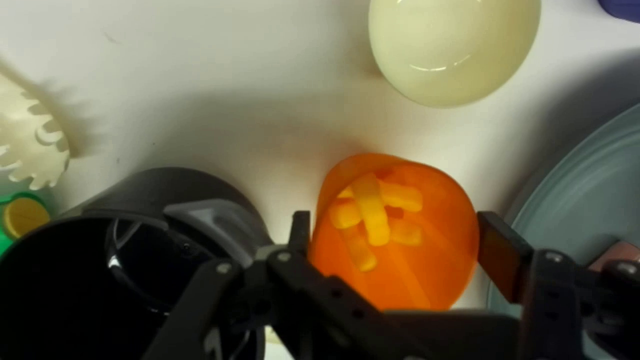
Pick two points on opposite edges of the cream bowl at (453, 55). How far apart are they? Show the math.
Actual span ≈ 7.2 cm
Edges: (373, 54), (527, 54)
Apparent span = 527 - 373 = 154 px
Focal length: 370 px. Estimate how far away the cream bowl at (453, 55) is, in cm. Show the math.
Distance = focal length · actual span / apparent span = 370 · 7.2 / 154 = 17.3 cm
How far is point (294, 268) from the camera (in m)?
0.113
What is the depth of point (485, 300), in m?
0.264
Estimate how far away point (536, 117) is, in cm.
22.3
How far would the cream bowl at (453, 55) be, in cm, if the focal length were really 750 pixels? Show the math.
Distance = focal length · actual span / apparent span = 750 · 7.2 / 154 = 35.1 cm
